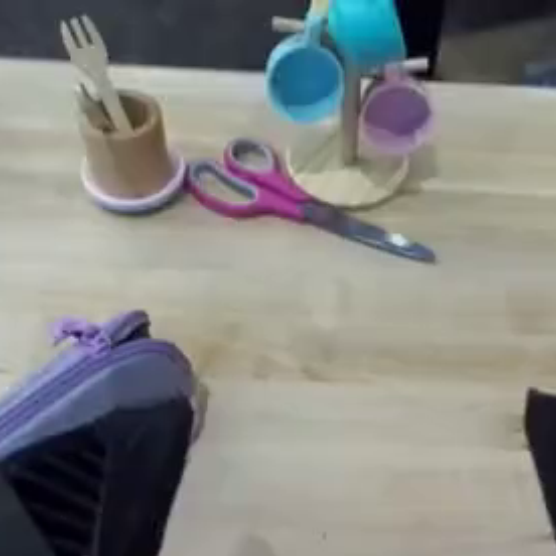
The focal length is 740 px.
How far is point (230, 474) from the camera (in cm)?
47.2
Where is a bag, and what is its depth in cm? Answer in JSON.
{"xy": [123, 369], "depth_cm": 39.6}
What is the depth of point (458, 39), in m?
2.046
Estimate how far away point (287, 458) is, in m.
0.479
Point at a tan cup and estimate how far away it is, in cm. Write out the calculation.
Pixel: (127, 154)
Endpoints: (87, 155), (163, 136)
Span in pixels = √((163 − 87)² + (155 − 136)²) = 78 px
Physical span ≈ 5.6 cm
Depth = focal length × physical span ÷ span in pixels = 740 × 5.6 ÷ 78 = 53.1 cm
